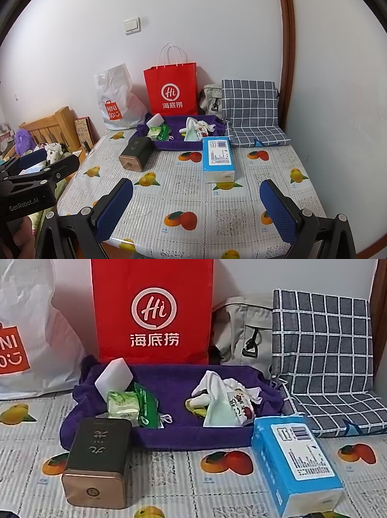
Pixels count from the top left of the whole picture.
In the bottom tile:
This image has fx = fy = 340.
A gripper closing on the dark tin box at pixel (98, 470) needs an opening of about 7.9cm.
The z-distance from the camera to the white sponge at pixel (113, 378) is 62.5cm.
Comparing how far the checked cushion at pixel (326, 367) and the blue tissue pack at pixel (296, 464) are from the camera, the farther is the checked cushion.
